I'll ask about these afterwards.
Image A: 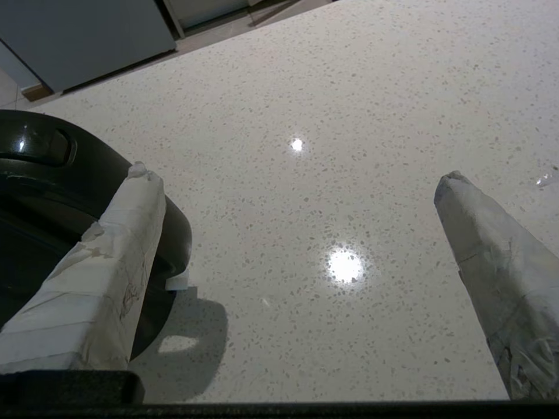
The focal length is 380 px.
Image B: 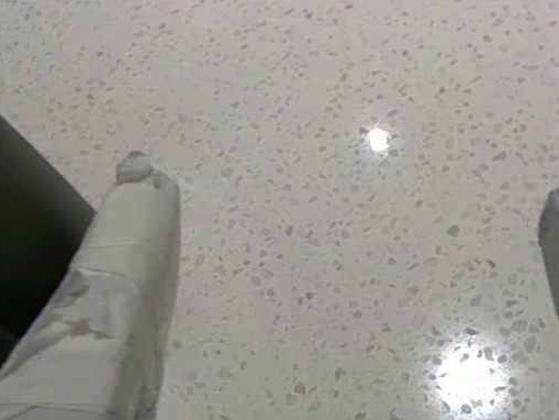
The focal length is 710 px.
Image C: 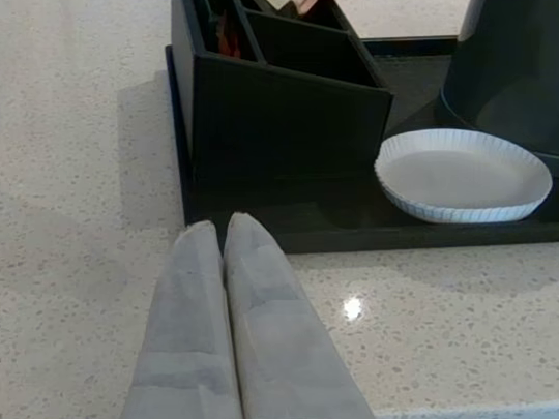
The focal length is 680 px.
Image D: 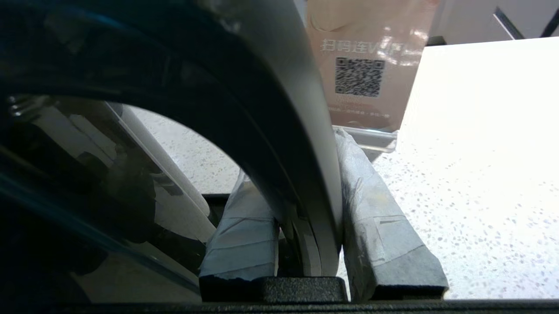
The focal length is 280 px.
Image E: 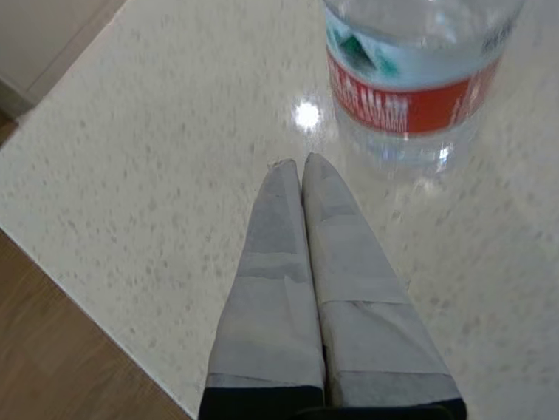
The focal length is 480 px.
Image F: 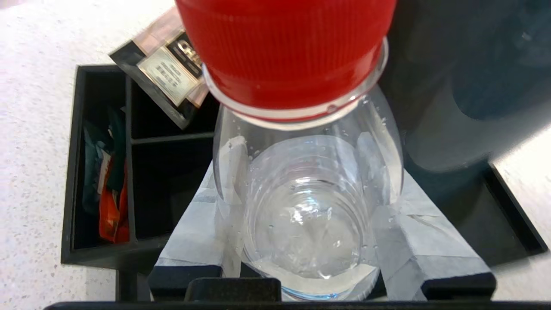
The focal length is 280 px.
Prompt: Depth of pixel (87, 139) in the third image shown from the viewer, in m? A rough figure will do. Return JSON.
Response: {"result_m": 0.47}

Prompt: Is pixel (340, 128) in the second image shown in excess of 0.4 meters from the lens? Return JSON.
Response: {"result": false}

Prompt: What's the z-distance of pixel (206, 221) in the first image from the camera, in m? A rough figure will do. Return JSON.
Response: {"result_m": 0.35}

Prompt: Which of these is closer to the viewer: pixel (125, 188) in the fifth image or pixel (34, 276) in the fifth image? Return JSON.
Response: {"result": "pixel (125, 188) in the fifth image"}

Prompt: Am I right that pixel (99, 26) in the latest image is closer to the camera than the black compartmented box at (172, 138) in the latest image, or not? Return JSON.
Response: {"result": false}

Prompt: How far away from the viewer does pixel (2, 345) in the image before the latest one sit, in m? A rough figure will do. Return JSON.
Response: {"result_m": 1.22}

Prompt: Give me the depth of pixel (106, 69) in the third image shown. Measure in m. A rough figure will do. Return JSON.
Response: {"result_m": 0.55}

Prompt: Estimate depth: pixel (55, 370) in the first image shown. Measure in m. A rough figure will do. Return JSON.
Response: {"result_m": 0.06}

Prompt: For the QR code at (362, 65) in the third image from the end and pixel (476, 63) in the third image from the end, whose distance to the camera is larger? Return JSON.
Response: {"result": "pixel (476, 63) in the third image from the end"}

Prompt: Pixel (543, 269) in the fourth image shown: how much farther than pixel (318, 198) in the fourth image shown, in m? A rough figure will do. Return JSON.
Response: {"result_m": 0.15}

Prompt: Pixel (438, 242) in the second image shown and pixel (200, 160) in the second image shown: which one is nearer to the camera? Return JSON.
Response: {"result": "pixel (438, 242) in the second image shown"}

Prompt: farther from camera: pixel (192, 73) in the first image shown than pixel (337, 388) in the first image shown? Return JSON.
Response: {"result": true}

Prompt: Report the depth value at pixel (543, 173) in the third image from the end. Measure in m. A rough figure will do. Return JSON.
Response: {"result_m": 0.27}

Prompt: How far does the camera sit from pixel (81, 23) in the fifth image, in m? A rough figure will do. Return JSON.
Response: {"result_m": 1.38}

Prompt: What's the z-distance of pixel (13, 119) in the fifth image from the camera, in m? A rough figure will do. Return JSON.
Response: {"result_m": 1.45}

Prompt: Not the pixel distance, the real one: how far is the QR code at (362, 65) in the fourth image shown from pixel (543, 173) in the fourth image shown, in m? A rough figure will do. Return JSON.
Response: {"result_m": 0.21}

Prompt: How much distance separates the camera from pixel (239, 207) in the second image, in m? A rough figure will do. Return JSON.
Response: {"result_m": 0.27}

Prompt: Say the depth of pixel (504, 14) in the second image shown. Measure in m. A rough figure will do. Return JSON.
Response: {"result_m": 0.29}

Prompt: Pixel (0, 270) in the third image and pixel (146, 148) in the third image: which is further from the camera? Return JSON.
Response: {"result": "pixel (146, 148) in the third image"}

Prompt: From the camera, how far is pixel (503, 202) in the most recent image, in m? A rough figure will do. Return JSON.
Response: {"result_m": 0.26}

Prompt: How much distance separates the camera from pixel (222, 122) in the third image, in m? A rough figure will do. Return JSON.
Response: {"result_m": 0.39}

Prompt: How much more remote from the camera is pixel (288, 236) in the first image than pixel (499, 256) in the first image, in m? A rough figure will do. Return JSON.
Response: {"result_m": 0.24}

